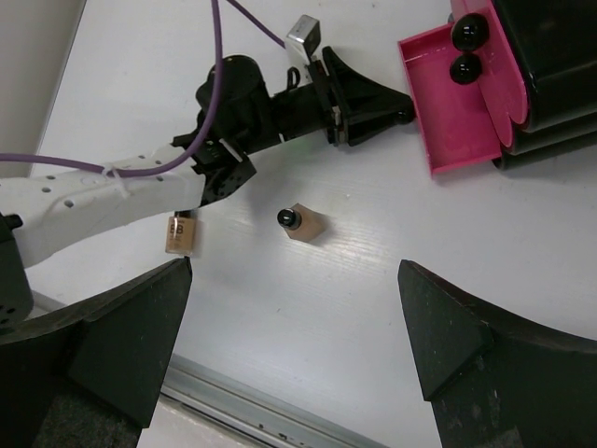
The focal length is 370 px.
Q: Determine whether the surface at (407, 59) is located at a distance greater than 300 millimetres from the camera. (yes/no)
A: yes
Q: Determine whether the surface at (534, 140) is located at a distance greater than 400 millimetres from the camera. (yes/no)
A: no
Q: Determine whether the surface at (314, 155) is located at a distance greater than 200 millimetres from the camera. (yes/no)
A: yes
